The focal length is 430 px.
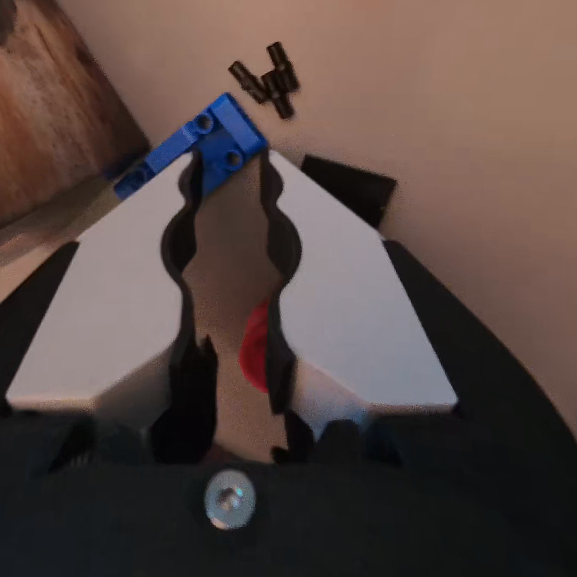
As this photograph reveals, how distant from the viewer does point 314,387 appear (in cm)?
7.3

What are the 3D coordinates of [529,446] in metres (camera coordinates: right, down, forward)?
(0.031, 0.019, 0.068)

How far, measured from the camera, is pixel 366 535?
0.178 ft

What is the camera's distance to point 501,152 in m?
0.141

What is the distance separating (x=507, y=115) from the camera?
0.135 metres

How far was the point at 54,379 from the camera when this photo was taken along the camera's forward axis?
6.6 cm

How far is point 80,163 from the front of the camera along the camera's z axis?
0.104 m

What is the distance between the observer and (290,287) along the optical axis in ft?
0.277

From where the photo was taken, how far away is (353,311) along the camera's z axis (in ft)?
0.270

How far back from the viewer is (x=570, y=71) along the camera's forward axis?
12.8 centimetres
